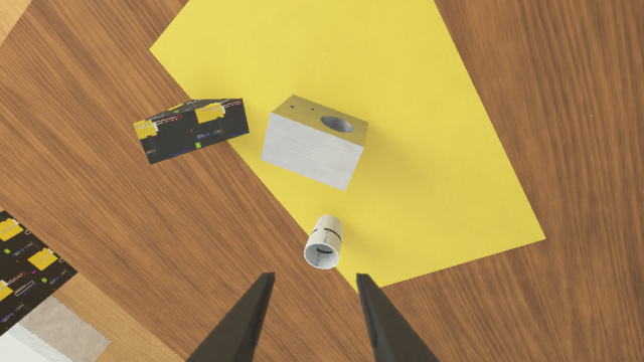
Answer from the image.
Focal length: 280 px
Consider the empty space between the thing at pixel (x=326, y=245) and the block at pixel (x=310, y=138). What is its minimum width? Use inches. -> 3.6in
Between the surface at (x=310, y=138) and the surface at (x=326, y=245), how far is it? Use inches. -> 7.7in
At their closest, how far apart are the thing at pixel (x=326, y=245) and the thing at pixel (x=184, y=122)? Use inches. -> 6.2in
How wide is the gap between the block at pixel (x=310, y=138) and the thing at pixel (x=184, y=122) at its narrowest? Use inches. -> 1.8in
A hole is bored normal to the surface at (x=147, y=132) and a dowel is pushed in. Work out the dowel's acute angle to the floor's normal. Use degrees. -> 54 degrees
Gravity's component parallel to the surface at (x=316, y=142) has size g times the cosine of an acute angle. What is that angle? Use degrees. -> 90 degrees
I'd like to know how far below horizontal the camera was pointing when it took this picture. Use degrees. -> 58 degrees
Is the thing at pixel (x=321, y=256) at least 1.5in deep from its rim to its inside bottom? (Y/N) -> Y
